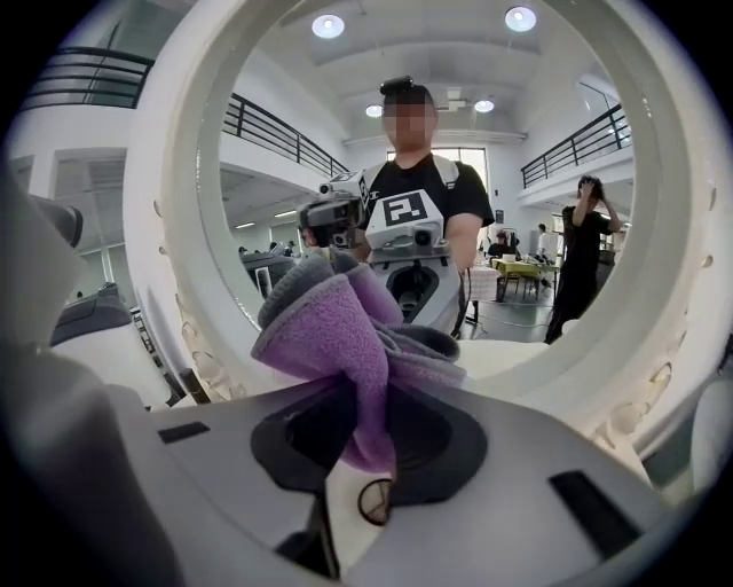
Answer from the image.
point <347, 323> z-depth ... 10 centimeters.
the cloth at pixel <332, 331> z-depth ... 9 centimeters.
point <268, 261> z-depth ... 75 centimeters.
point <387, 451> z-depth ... 9 centimeters.
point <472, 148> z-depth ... 406 centimeters.
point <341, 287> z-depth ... 10 centimeters.
